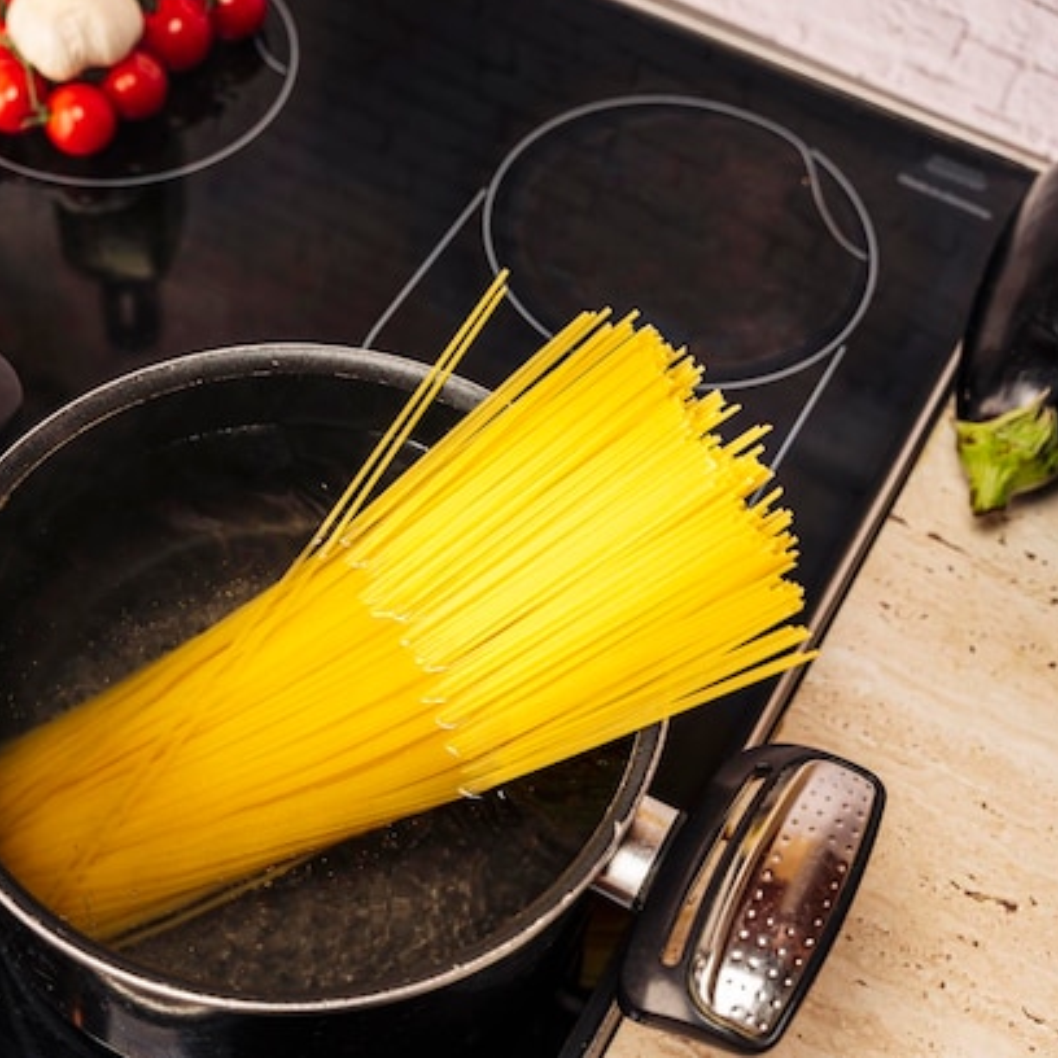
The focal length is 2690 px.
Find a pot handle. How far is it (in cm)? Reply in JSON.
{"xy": [750, 895], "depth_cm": 71.7}
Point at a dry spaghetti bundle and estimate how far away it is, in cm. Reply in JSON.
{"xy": [426, 636], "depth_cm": 74.2}
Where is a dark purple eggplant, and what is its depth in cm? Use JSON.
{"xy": [1046, 322], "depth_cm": 86.5}
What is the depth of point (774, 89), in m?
1.058
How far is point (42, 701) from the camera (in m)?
0.789
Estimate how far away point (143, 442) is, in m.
0.810
